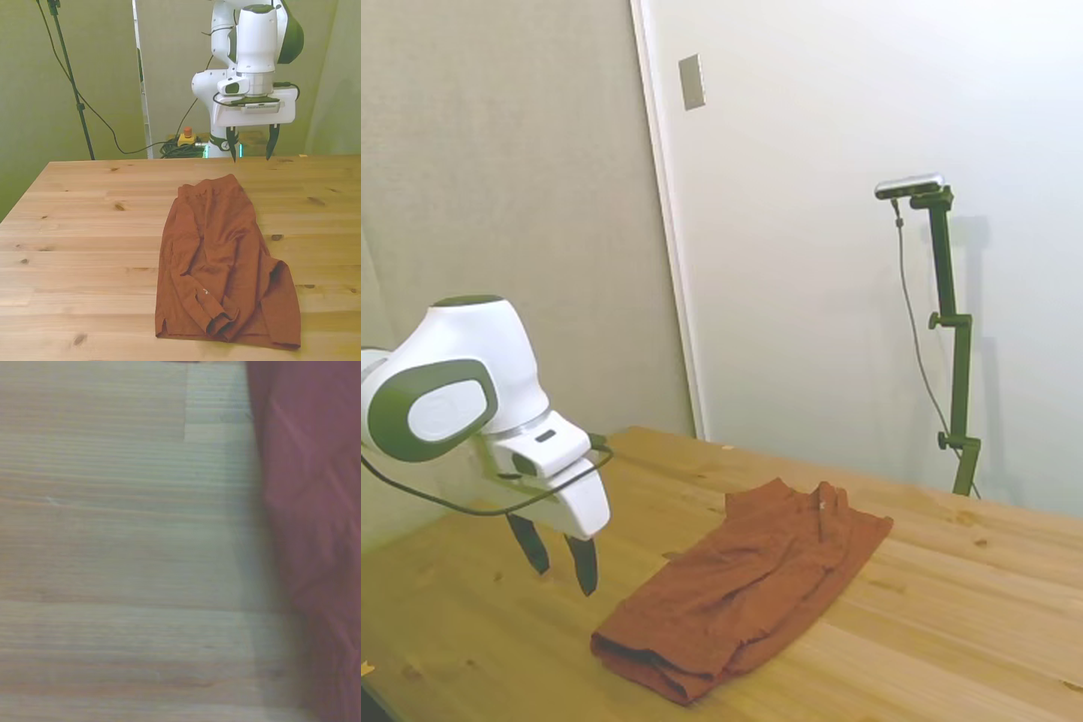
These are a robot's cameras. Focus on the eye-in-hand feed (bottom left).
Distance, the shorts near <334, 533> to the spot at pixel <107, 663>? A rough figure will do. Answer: Roughly 134 millimetres
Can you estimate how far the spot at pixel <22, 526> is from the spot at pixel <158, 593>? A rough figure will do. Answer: Roughly 82 millimetres
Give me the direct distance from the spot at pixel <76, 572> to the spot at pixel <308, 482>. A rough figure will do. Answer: Roughly 131 millimetres
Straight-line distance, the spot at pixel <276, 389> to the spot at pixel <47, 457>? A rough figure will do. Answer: Roughly 131 millimetres
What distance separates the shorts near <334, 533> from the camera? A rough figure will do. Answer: Roughly 234 millimetres
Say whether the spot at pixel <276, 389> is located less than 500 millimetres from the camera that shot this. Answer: Yes
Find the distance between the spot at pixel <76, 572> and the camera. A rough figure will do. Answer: Roughly 248 millimetres
